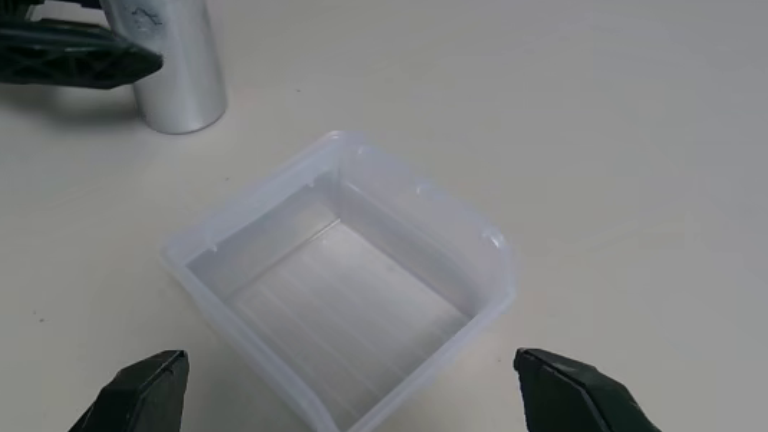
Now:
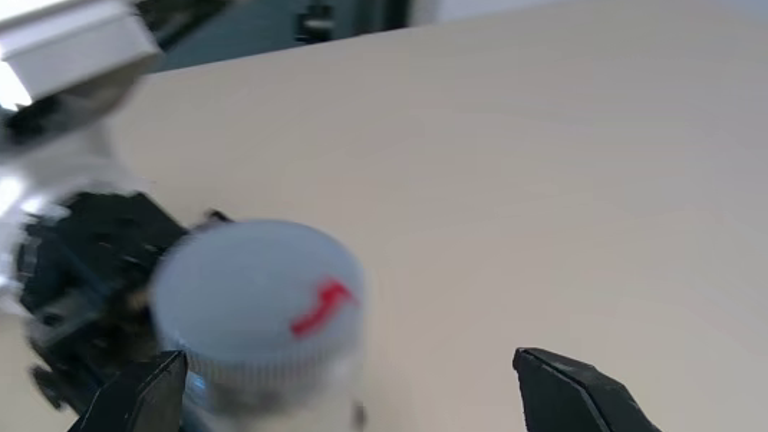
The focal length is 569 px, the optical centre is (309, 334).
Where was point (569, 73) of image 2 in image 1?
out of view
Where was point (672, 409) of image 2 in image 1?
[585, 76]
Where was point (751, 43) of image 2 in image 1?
out of view
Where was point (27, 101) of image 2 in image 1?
out of view
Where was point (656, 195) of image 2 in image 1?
out of view
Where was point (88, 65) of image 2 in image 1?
out of view
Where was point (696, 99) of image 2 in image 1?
out of view
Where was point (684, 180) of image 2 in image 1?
out of view
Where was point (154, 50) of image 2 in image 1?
out of view
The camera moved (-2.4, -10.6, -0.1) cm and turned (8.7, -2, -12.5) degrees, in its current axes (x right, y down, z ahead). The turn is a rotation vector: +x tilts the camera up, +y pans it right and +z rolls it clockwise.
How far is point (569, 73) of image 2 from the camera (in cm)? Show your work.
Match in image 1: out of view, so can't triangulate
Depth by eye ≈ 67.8 cm
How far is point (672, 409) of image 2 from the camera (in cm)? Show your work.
Match in image 1: (585, 76)
Lens distortion: small
With the camera's turn undone = (585, 76) rotated by (-8.7, 2, 12.5) degrees = (635, 234)
Shift in y = 234 - 409 = -175 px
Pixels from centre = 234 - 334 = -100 px
Depth = (focal length * move down - pixels from centre * move ahead) / shift = (569 * (-10.6) - (-100) * (-0.1)) / (-175) = (-6031.4 - 10) / (-175) = -6041.4 / (-175) = 34.5 cm
